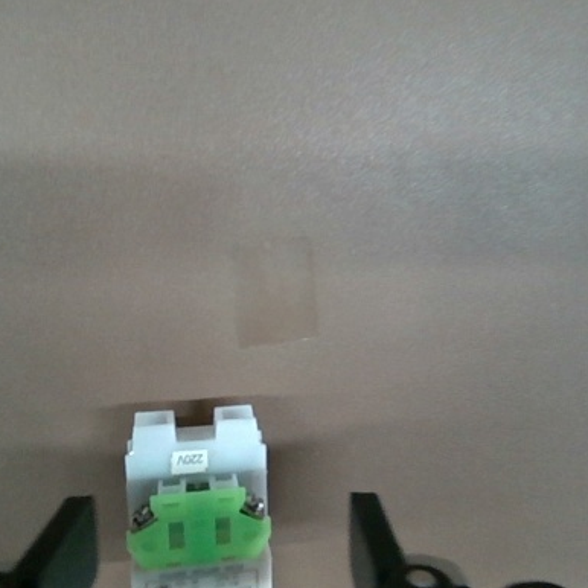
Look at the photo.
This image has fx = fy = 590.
Operator: How far is the red button located at (x=198, y=527) laterally from where the fingertips are? [cm]
Robot: It's 0.6cm to the left.
Operator: What's the distance to the red button located at (x=198, y=527) from the camera position? [cm]
Robot: Somewhere near 15.3cm.
